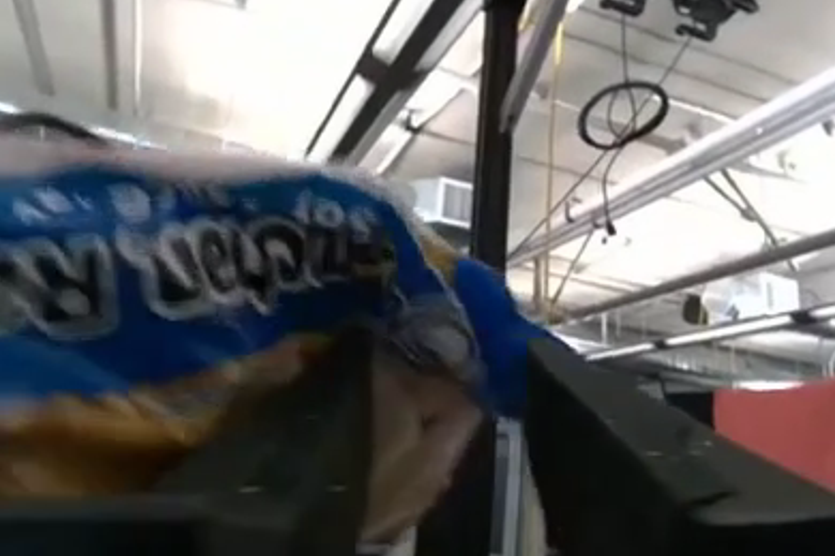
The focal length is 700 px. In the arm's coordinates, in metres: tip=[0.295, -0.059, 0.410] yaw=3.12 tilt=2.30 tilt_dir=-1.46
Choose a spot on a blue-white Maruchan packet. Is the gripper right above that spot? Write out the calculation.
Blue-white Maruchan packet: at (1, 317)
Where the gripper would land: (458, 371)
Error right in the picture ~ -0.063 m
Error up in the picture ~ -0.020 m, ignoring height (the point only appears above the landing spot because of the viewpoint)
Picture right, in the arm's axes = (cos(yaw), sin(yaw)) = (cos(3.12), sin(3.12)) = (-1.000, 0.022)
Picture up, in the arm's axes = (-sin(yaw), cos(yaw)) = (-0.022, -1.000)
Move = error right * picture right + error up * picture up = -0.063 * (-1.000, 0.022) + (-0.020) * (-0.022, -1.000) = (0.063, 0.019) m
Target = tip + move = (0.295, -0.059) + (0.063, 0.019) = (0.358, -0.040) m
Length of the move = sqrt(0.063**2 + 0.019**2) = 0.066 m
Lined up (within 0.02 m)? 0.066 >= 0.02, so no
